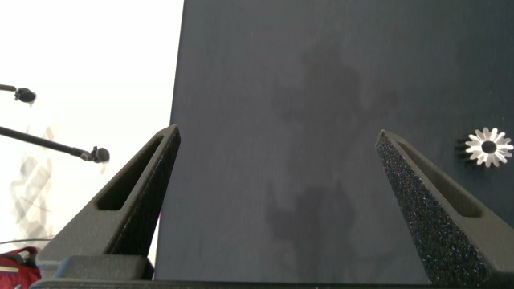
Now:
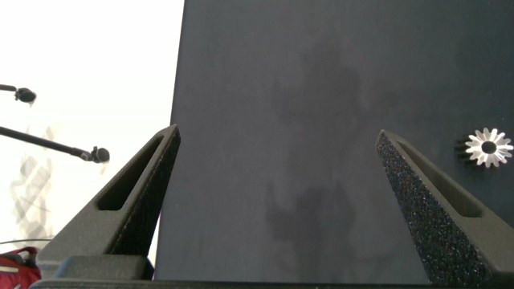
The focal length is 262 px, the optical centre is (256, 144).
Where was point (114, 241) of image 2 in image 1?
on the gripper
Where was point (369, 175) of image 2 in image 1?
[368, 175]
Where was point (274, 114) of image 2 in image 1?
[274, 114]
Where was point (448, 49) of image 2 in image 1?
[448, 48]
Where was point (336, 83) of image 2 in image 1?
[336, 82]
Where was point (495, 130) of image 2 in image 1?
[495, 129]
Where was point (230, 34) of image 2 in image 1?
[230, 33]
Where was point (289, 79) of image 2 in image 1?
[289, 78]
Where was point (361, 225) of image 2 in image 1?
[361, 225]
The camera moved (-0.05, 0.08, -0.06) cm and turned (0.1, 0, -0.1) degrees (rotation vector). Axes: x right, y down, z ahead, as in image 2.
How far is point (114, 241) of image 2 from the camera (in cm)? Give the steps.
Same point in image 1: it moves with the camera, so can't triangulate
Depth ≈ 6.8 cm
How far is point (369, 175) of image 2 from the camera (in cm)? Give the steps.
Same point in image 1: (368, 175)
Lens distortion: small
Without the rotation = (368, 175) rotated by (-0.1, 0, 0.1) degrees = (368, 176)
Parallax in x = 368 - 369 = -1 px, too small to triangulate
Depth ≈ 38.7 cm
